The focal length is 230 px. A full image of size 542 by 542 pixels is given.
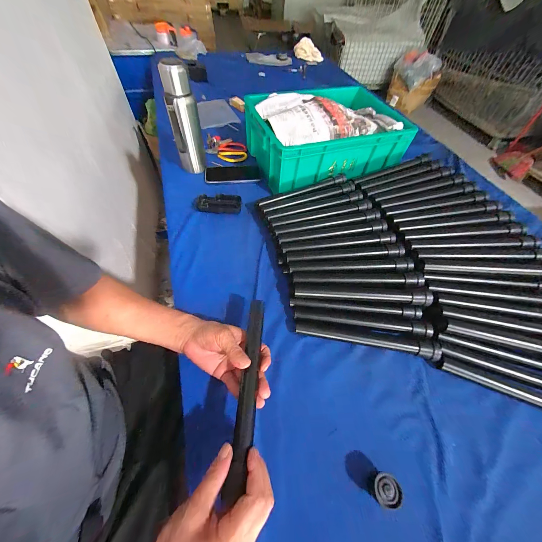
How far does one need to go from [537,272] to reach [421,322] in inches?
9.37

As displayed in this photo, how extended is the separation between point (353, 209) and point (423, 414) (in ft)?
1.369

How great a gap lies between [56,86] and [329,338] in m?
1.265

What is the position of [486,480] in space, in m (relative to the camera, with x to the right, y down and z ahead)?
(0.294, 0.285, 0.313)

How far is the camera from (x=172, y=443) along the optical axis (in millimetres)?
400

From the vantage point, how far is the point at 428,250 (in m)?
0.471

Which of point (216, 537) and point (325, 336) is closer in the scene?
point (216, 537)

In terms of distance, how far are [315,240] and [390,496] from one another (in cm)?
41.0

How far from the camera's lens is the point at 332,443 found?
1.101 feet

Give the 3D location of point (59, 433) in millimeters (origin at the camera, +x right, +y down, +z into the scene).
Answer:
(-235, 181, 255)

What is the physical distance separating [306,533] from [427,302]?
15.18 inches

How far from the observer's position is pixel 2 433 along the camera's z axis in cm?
19.4

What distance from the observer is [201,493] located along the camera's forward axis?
0.784 ft

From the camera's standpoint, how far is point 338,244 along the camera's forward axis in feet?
1.618

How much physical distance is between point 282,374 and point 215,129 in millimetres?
827

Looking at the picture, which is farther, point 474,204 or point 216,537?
point 474,204

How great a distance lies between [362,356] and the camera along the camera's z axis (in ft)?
1.323

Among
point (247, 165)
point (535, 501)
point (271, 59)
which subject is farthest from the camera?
point (271, 59)

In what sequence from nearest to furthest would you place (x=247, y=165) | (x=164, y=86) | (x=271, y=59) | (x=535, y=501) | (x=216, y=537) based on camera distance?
1. (x=216, y=537)
2. (x=535, y=501)
3. (x=164, y=86)
4. (x=247, y=165)
5. (x=271, y=59)

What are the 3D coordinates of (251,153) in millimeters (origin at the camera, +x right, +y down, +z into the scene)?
(-61, -373, 727)

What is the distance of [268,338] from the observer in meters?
0.409

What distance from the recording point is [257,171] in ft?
2.222

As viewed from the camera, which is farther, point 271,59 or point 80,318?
point 271,59
